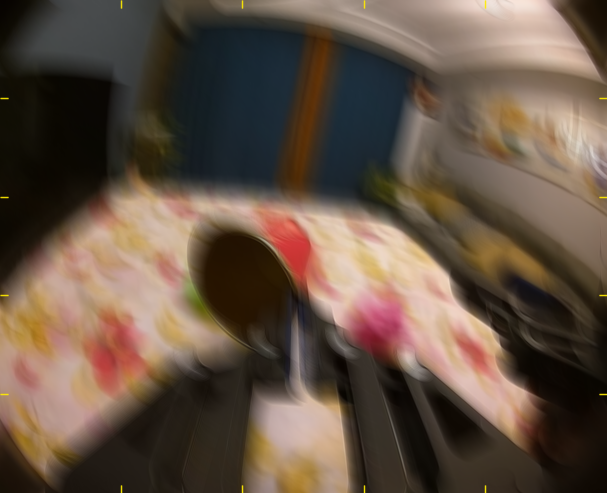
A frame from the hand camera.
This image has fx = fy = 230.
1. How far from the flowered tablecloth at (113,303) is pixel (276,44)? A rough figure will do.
They're about 3.2 meters apart.
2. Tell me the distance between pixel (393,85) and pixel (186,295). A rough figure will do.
About 3.6 meters.
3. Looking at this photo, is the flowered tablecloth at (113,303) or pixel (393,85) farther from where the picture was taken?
Pixel (393,85) is further.
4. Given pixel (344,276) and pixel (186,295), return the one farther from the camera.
I think pixel (344,276).
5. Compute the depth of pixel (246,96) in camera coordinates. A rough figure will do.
Estimated at 2.4 meters.
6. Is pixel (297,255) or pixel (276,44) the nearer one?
Pixel (297,255) sits closer.
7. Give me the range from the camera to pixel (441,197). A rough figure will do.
2.2 meters or so.
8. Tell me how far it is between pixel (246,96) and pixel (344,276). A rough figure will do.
approx 2.8 meters
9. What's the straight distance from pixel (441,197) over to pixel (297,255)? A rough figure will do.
About 2.7 meters, straight-line.
